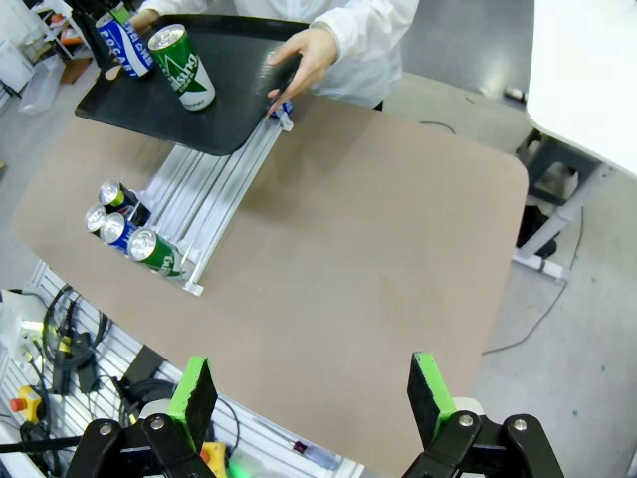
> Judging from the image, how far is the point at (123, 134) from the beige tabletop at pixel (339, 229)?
0.60 meters.
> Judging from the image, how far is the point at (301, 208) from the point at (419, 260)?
0.22 meters.
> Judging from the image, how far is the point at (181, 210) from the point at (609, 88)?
1.08 meters.
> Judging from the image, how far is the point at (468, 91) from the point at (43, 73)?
3.40 meters.
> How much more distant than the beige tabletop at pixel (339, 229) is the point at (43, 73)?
1.66 meters.
